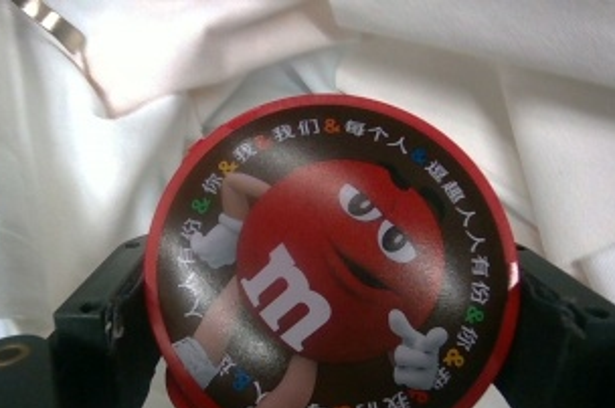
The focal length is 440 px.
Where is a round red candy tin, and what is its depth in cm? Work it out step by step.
Location: (330, 277)
Endpoints: (146, 279), (516, 279)
Size in the image = 516 - 146 = 370 px
True size ≈ 6.7 cm
Distance from the camera = focal length * true size / size in the image = 440 * 6.7 / 370 = 8.0 cm
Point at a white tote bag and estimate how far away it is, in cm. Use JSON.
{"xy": [613, 160], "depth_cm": 14.8}
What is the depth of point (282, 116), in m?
0.084
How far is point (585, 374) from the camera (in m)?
0.068
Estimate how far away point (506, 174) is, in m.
0.190
